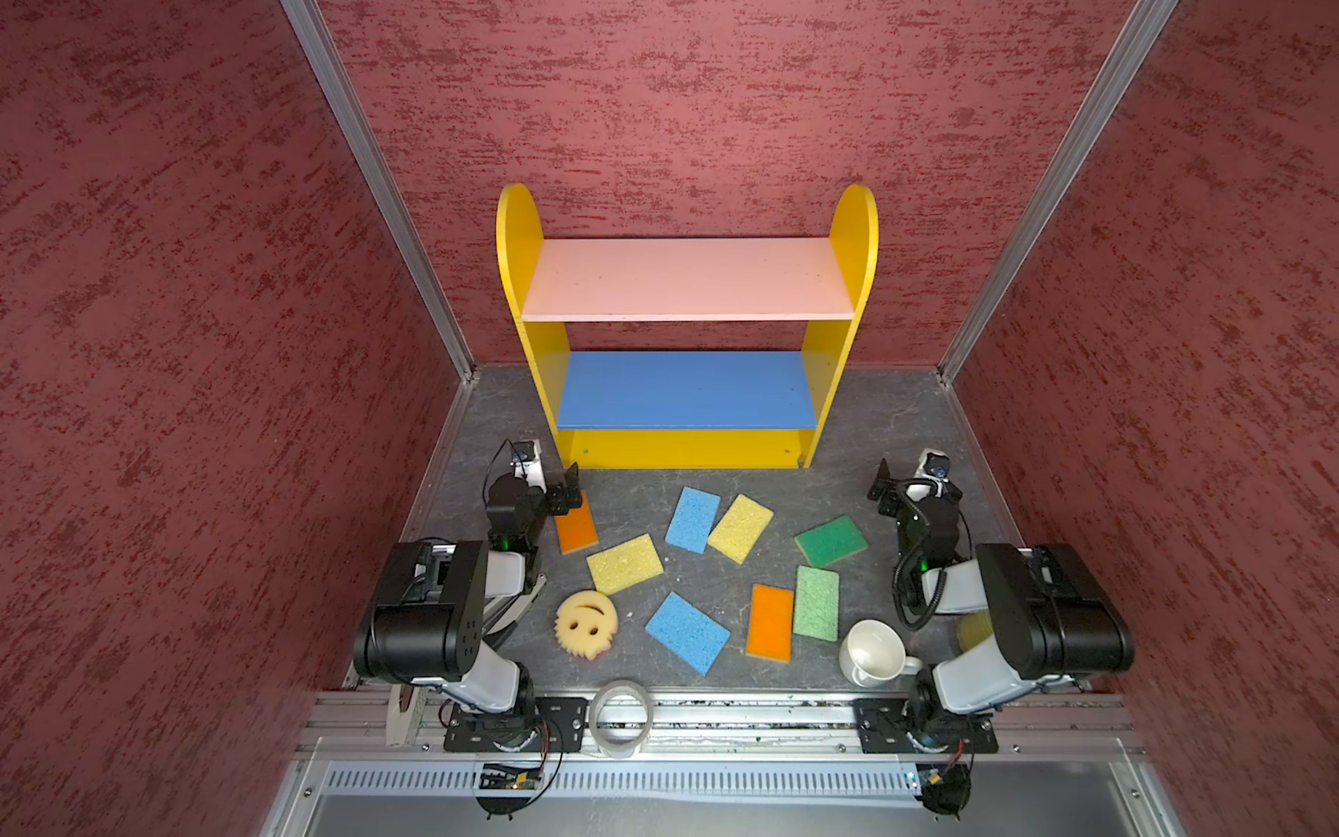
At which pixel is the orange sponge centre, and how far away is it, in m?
(770, 616), 0.850 m
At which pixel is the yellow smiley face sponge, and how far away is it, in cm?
(589, 614), 82.7 cm
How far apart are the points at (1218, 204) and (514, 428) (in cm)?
119.6
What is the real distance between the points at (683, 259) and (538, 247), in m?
0.248
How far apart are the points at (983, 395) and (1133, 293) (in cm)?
40.8
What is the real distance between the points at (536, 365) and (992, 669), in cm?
73.2
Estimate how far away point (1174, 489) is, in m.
0.696
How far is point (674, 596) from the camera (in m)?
0.868
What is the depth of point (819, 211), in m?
0.955
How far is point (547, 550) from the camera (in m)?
0.928
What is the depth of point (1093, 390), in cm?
83.8
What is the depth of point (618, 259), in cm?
83.2
